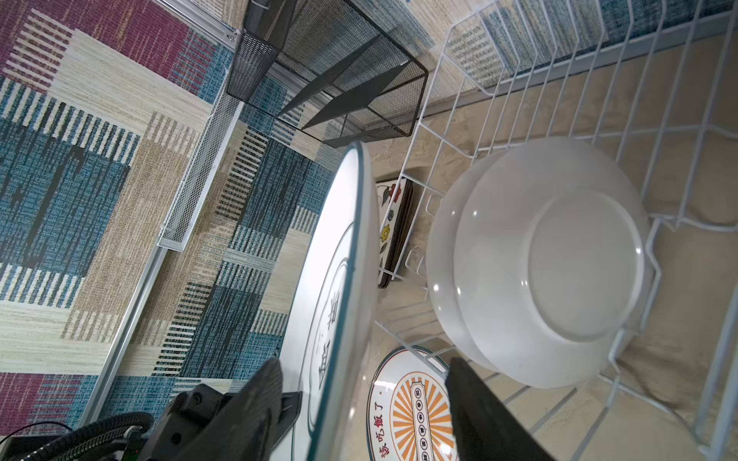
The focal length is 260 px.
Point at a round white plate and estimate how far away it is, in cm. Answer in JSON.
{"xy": [552, 271], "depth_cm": 19.1}
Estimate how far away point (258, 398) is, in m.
0.076
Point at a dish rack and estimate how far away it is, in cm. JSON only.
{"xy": [511, 52], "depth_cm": 40.8}
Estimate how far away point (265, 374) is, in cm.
8.4
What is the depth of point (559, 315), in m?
0.192
